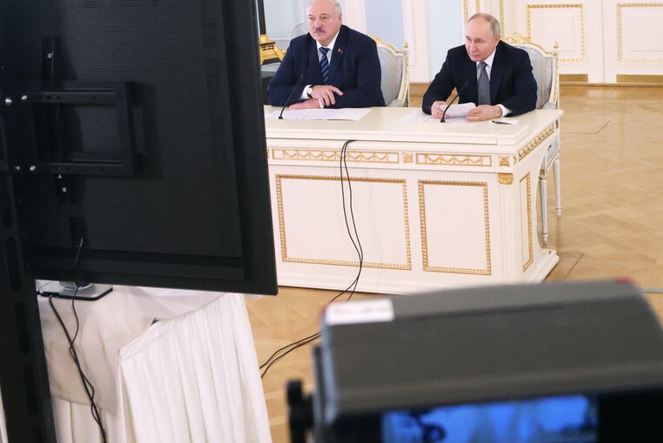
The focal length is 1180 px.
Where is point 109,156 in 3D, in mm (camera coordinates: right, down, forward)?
(-581, -171, 3073)

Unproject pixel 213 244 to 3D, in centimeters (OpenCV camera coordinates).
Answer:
(-30, 6, 300)

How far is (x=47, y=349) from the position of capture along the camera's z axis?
3465 millimetres

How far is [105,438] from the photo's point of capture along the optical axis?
11.4 ft

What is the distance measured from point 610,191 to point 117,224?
4847mm

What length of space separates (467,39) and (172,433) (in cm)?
317

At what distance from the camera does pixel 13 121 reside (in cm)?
314

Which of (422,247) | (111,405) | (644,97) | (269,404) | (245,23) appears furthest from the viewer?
(644,97)

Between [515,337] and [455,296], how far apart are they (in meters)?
0.10

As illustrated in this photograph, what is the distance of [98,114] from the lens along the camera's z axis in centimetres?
306

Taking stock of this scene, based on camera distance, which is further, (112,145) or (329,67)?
(329,67)

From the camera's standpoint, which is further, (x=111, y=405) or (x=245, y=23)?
(x=111, y=405)

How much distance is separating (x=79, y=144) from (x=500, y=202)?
8.91 feet

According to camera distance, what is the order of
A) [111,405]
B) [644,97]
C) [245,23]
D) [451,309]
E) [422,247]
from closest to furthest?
[451,309]
[245,23]
[111,405]
[422,247]
[644,97]

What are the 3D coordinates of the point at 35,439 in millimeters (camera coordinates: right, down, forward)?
(-878, 648, 3454)

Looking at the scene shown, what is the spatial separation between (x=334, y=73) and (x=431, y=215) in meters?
1.18

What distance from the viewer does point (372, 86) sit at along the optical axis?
635 centimetres

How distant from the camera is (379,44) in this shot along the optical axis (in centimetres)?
682

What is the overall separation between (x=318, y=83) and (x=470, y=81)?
829 millimetres

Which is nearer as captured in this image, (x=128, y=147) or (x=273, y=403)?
(x=128, y=147)

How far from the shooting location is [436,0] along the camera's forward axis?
10465 millimetres

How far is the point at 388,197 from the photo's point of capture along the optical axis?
569 cm

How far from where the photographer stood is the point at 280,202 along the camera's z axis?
598 cm
